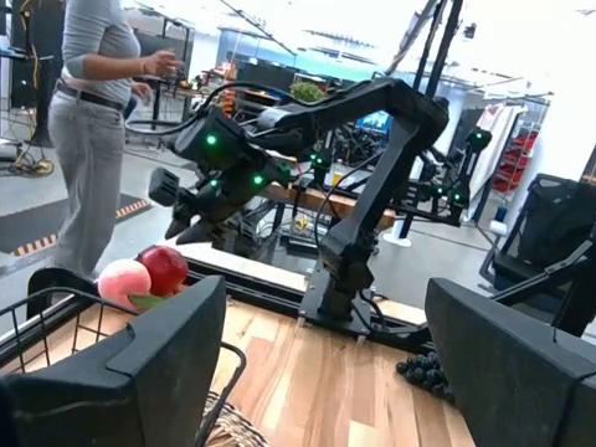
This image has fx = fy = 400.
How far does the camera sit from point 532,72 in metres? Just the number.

4.54

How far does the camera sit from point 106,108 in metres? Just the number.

1.62

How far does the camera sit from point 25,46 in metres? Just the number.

3.73

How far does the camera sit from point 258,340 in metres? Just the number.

0.63

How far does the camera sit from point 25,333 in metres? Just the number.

0.50

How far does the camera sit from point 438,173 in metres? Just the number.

1.68

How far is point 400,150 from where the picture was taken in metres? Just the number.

0.59

